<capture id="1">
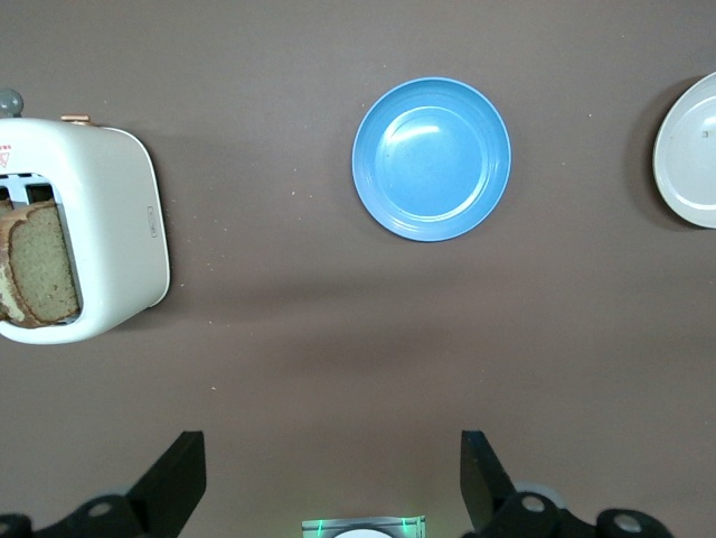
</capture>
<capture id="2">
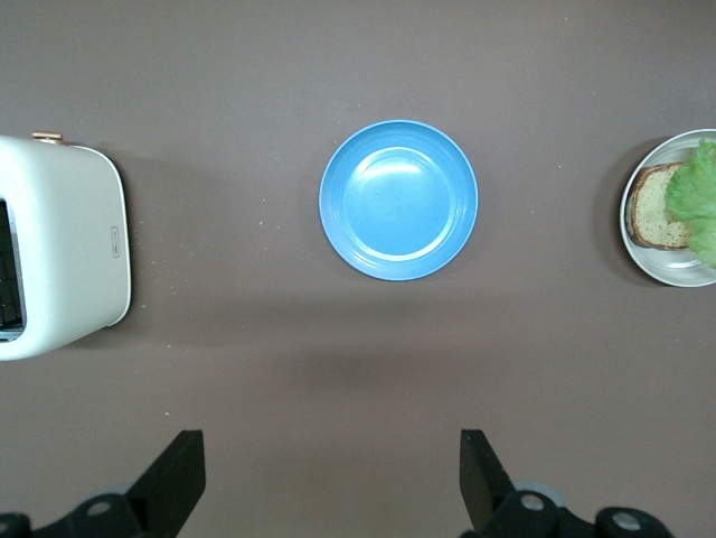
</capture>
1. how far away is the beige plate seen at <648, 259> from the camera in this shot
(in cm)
56.9
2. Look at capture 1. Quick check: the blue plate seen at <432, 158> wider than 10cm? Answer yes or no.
Yes
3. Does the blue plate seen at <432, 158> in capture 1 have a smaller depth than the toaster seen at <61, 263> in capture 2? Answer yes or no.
No
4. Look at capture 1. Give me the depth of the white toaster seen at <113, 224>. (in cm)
44.9
